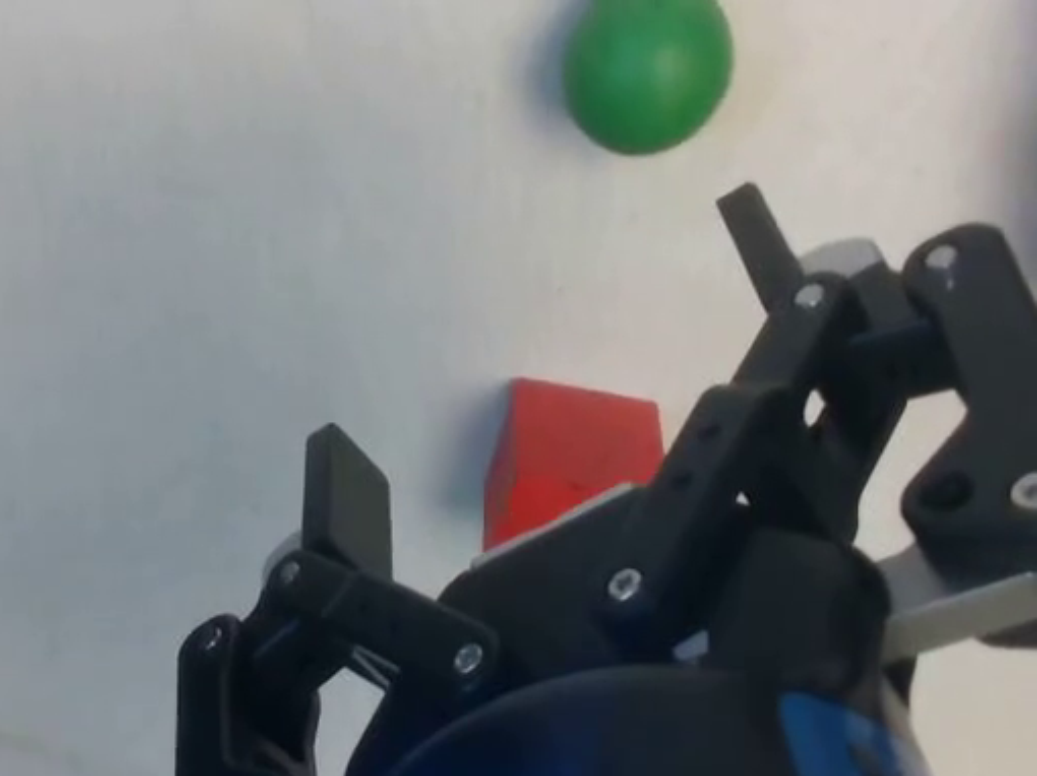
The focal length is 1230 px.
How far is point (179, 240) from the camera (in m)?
0.389
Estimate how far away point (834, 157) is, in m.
0.355
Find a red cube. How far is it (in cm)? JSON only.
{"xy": [570, 456], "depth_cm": 38.6}
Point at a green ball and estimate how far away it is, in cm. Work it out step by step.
Position in the image: (649, 72)
Opposite edges: (562, 78), (730, 78)
Apparent span = 730 - 562 = 168 px
True span: about 4.2 cm
Distance from the camera = focal length * true span / apparent span = 1230 * 4.2 / 168 = 30.8 cm
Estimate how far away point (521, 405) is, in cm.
40.3
